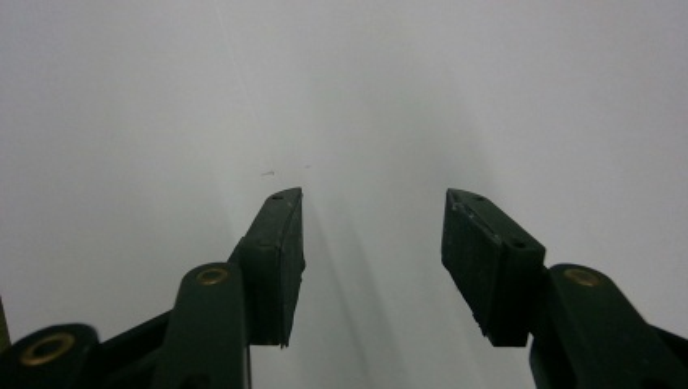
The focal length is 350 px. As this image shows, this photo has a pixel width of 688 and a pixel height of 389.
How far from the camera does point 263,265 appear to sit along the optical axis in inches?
2.79

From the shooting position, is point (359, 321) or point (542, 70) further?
point (542, 70)

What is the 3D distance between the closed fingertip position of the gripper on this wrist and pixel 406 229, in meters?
0.063

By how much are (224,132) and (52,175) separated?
7.7 cm

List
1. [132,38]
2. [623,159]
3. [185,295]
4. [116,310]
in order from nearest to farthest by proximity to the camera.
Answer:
1. [185,295]
2. [116,310]
3. [132,38]
4. [623,159]

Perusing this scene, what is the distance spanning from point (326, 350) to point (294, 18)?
16.5 centimetres

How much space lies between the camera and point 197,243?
0.519 ft

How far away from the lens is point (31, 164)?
0.156 meters

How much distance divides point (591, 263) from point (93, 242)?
239mm

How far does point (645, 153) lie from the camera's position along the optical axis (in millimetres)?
196

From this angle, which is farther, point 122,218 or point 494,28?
point 494,28

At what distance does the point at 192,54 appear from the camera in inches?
6.82

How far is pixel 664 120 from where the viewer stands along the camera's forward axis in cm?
20.2

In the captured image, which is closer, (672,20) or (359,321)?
(359,321)

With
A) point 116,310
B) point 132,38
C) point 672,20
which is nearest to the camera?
point 116,310

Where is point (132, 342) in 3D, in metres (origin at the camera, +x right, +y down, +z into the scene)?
(-0.037, 0.026, 0.062)

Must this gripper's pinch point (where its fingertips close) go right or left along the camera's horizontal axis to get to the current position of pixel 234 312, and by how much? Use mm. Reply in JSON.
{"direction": "left", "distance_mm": 27}

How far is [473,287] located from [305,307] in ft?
0.311

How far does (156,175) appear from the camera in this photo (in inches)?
6.35

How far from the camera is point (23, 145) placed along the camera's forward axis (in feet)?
0.514

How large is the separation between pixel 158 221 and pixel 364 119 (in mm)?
108

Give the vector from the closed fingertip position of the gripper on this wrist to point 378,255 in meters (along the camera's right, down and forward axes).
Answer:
(0.008, 0.022, 0.055)

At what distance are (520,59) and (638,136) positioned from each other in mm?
80

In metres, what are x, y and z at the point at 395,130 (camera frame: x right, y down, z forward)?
(0.026, -0.032, 0.179)

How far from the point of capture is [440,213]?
175mm

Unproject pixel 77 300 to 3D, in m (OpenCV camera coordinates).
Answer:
(-0.113, 0.045, 0.148)

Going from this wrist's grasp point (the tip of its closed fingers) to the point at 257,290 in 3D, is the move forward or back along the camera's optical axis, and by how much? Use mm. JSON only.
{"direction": "back", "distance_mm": 40}
